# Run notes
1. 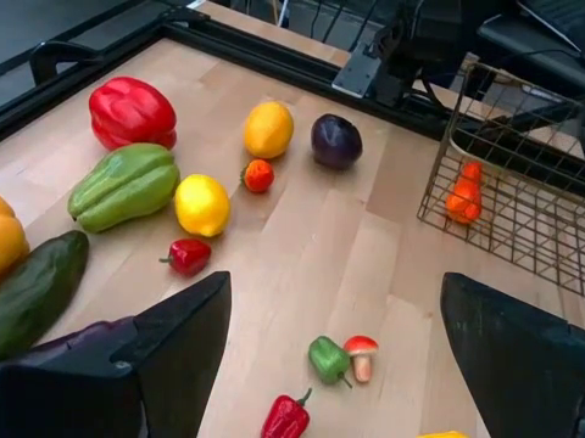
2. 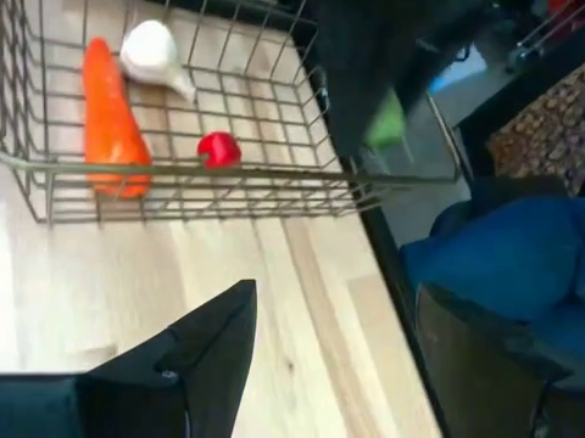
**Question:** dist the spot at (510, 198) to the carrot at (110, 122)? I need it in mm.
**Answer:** Approximately 808 mm.

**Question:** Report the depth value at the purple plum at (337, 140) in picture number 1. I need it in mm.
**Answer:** That's 462 mm.

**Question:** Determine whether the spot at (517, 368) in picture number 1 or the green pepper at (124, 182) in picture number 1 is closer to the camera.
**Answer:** The spot at (517, 368) in picture number 1, by the look of it.

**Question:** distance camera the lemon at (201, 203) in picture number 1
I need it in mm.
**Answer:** It's roughly 359 mm from the lens.

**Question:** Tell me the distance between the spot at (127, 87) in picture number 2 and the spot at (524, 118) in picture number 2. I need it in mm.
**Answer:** Around 1743 mm.

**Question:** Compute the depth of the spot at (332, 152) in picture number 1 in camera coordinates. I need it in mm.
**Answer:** Estimated at 465 mm.

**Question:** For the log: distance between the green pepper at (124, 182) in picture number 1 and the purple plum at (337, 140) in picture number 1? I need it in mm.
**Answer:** That's roughly 236 mm.

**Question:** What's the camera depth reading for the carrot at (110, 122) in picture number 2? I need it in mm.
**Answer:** Somewhere near 269 mm.

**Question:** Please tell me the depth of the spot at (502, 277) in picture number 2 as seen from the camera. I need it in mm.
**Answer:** About 691 mm.

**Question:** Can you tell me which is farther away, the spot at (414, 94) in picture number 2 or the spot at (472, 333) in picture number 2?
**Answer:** I'd go with the spot at (414, 94) in picture number 2.

